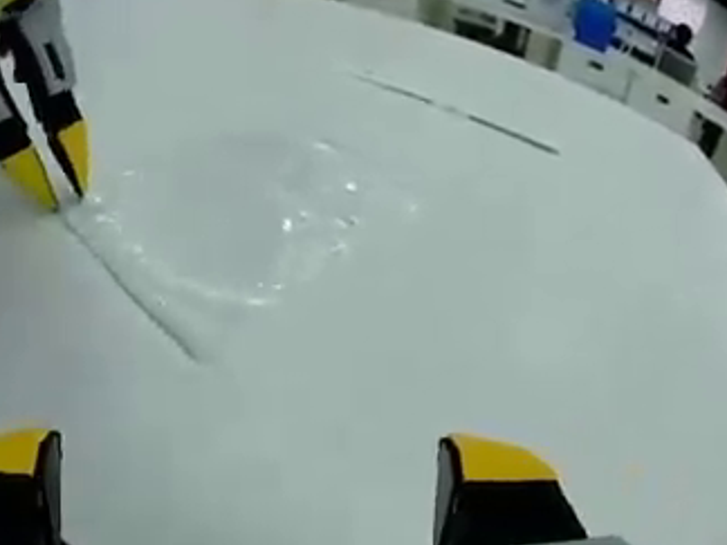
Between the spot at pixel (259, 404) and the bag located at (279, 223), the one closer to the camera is the spot at pixel (259, 404).
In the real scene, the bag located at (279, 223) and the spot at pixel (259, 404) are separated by 0.138 metres, point to point.
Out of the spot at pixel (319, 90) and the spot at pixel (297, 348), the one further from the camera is the spot at pixel (319, 90).
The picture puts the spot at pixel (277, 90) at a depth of 0.490 metres.
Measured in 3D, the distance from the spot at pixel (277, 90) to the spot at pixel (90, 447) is 0.432 metres.
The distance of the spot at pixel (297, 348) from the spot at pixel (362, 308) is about 0.049 metres.
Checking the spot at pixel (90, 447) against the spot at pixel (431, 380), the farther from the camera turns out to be the spot at pixel (431, 380).
